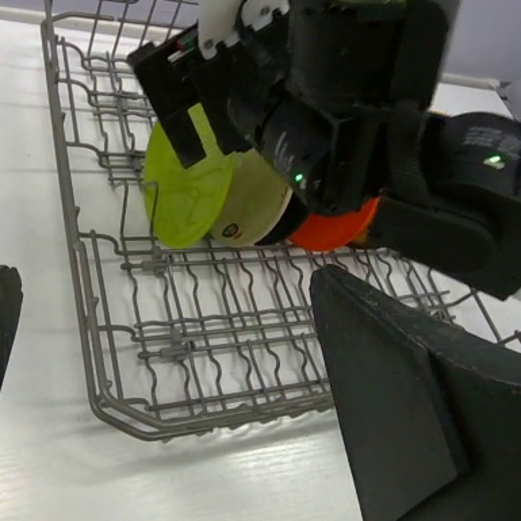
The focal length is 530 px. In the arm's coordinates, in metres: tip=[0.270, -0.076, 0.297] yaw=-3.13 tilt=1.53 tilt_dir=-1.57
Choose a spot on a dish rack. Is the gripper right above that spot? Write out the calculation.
Dish rack: pixel (199, 340)
Spot straight below the gripper: (56, 473)
Error right in the image ≈ 0.106 m
Error up in the image ≈ 0.111 m
Image right, in the arm's axes = (cos(yaw), sin(yaw)) = (cos(-3.13), sin(-3.13)) = (-1.000, -0.012)
Image up, in the arm's axes = (-sin(yaw), cos(yaw)) = (0.012, -1.000)
Move = error right × image right + error up × image up = 0.106 × (-1.000, -0.012) + 0.111 × (0.012, -1.000) = (-0.105, -0.112) m
Target = tip + move = (0.270, -0.076) + (-0.105, -0.112) = (0.165, -0.188) m
Distance to move = √((-0.105)² + (-0.112)²) = 0.154 m
Lined up (within 0.02 m)? 0.154 ≥ 0.02, so no
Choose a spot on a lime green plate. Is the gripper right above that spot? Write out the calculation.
Lime green plate: pixel (184, 200)
Spot straight below the gripper: (56, 473)
Error right in the image ≈ 0.072 m
Error up in the image ≈ 0.207 m
Image right, in the arm's axes = (cos(yaw), sin(yaw)) = (cos(-3.13), sin(-3.13)) = (-1.000, -0.012)
Image up, in the arm's axes = (-sin(yaw), cos(yaw)) = (0.012, -1.000)
Move = error right × image right + error up × image up = 0.072 × (-1.000, -0.012) + 0.207 × (0.012, -1.000) = (-0.070, -0.208) m
Target = tip + move = (0.270, -0.076) + (-0.070, -0.208) = (0.200, -0.284) m
Distance to move = √((-0.070)² + (-0.208)²) = 0.219 m
Lined up (within 0.02 m)? 0.219 ≥ 0.02, so no
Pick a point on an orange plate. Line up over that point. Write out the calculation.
Orange plate: pixel (322, 234)
Spot straight below the gripper: (56, 473)
Error right in the image ≈ 0.216 m
Error up in the image ≈ 0.214 m
Image right, in the arm's axes = (cos(yaw), sin(yaw)) = (cos(-3.13), sin(-3.13)) = (-1.000, -0.012)
Image up, in the arm's axes = (-sin(yaw), cos(yaw)) = (0.012, -1.000)
Move = error right × image right + error up × image up = 0.216 × (-1.000, -0.012) + 0.214 × (0.012, -1.000) = (-0.213, -0.217) m
Target = tip + move = (0.270, -0.076) + (-0.213, -0.217) = (0.057, -0.293) m
Distance to move = √((-0.213)² + (-0.217)²) = 0.304 m
Already lined up (within 0.02 m)? 0.304 ≥ 0.02, so no
